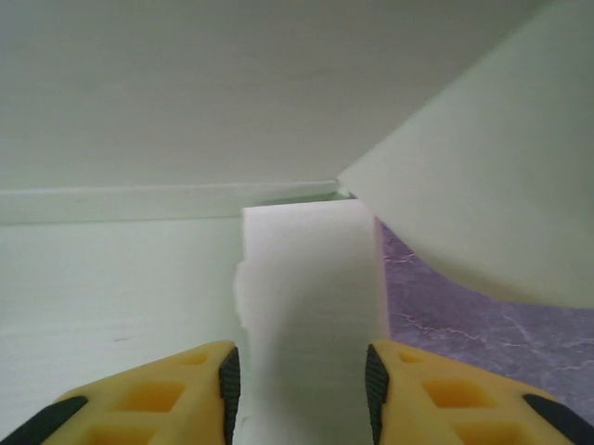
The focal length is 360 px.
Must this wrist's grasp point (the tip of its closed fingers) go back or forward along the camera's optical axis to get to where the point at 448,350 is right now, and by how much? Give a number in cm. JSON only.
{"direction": "forward", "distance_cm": 11.3}

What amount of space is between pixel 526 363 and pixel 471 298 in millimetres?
42

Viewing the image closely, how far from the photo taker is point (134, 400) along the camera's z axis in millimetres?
68

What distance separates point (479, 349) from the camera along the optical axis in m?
0.200

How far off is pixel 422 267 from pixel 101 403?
7.99 inches

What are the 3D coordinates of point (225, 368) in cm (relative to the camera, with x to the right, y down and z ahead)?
(-1.6, 3.3, 7.9)

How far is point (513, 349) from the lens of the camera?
19.3cm

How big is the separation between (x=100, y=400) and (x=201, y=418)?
0.018m

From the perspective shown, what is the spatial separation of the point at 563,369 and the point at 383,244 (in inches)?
4.59

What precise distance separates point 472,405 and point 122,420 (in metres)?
0.062

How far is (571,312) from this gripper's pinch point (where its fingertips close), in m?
0.171

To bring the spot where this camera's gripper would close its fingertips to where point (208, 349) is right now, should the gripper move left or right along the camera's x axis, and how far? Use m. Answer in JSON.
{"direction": "left", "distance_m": 0.022}

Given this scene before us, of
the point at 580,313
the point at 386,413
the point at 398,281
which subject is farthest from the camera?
the point at 398,281

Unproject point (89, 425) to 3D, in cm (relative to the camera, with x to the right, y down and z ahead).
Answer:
(-3.3, 3.2, 5.6)

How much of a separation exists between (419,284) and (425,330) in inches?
1.11

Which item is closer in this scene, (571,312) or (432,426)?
(432,426)

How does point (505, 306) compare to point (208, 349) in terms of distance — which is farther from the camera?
point (505, 306)

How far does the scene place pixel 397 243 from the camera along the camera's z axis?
0.795 ft

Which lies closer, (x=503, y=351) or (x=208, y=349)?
(x=208, y=349)

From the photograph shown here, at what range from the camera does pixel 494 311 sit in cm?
20.4

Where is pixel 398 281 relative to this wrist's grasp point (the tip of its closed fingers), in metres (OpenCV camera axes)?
(0.062, 0.005, 0.140)

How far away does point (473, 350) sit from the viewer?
0.201 metres

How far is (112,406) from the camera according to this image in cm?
6.1

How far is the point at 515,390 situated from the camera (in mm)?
64

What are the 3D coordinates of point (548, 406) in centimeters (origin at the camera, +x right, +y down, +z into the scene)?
(4.1, 3.1, 5.9)

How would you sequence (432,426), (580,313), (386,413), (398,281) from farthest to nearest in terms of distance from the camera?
(398,281) → (580,313) → (386,413) → (432,426)

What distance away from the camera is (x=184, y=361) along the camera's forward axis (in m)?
0.077
